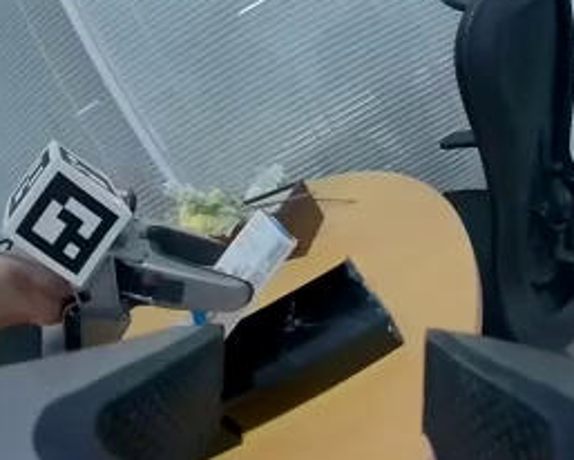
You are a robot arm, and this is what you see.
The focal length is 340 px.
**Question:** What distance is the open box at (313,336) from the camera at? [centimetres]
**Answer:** 42.1

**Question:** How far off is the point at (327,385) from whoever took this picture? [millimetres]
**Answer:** 339

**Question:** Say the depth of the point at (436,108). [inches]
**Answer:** 37.9

